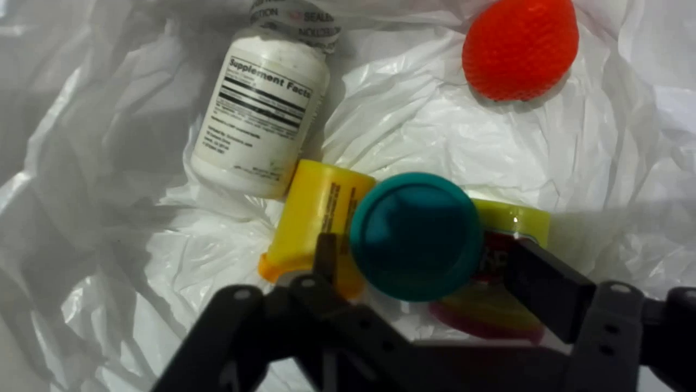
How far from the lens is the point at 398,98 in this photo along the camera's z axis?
19.4cm

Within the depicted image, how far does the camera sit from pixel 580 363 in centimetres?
8.0

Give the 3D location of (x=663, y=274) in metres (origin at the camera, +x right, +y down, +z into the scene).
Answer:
(0.116, 0.028, 0.147)

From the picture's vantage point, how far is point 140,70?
181mm

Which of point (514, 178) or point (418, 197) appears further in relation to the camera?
point (514, 178)

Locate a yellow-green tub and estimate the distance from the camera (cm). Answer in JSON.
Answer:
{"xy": [514, 218], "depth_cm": 16.5}

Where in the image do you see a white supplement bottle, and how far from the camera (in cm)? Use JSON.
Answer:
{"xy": [261, 109], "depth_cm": 16.0}

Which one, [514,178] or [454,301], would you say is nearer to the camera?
[454,301]

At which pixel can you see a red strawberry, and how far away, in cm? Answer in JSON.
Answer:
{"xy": [522, 49], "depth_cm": 15.2}

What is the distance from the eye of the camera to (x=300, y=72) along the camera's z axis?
0.162 meters

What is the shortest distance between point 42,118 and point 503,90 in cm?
17.3

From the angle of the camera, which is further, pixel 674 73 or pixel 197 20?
pixel 197 20

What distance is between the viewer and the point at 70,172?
18.1cm

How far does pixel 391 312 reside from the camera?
0.205m

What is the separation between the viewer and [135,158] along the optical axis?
7.95 inches

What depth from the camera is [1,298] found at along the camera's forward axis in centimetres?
15.3

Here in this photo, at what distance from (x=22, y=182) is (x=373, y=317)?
0.134 metres

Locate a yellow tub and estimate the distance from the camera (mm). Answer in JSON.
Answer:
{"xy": [321, 212], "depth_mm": 171}

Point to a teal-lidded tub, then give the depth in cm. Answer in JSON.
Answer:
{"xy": [416, 236], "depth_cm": 15.2}

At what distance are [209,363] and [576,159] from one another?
17.2 centimetres

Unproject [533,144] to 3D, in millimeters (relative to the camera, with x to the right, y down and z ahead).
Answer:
(86, -25, 188)

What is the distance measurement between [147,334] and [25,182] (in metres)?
0.099
